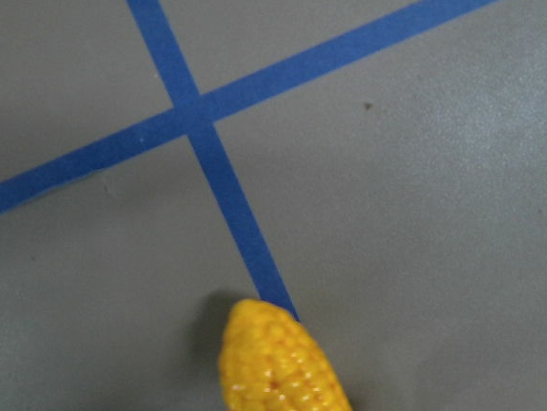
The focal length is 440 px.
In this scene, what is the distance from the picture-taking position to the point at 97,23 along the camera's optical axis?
0.15 meters

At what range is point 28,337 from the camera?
161 mm

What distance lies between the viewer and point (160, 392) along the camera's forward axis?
0.539 ft

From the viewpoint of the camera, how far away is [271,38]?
0.487 ft

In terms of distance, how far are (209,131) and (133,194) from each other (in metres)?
0.04

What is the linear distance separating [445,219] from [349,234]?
0.04m

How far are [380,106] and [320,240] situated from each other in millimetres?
52

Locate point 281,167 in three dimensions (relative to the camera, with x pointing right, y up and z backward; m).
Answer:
(0.003, 0.013, -0.154)

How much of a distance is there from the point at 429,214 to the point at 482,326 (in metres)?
0.05

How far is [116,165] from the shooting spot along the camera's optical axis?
6.03 inches

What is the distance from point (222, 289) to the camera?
16.0 cm

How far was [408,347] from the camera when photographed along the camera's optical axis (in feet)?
0.54

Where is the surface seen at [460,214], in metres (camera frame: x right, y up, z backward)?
(0.068, -0.003, -0.158)

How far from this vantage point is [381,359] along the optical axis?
16.5 centimetres

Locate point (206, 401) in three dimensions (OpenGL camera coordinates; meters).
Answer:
(-0.025, -0.074, -0.165)

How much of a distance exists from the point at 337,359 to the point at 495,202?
0.268ft

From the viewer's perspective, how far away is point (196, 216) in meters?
0.16

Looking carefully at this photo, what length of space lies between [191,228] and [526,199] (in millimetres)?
122
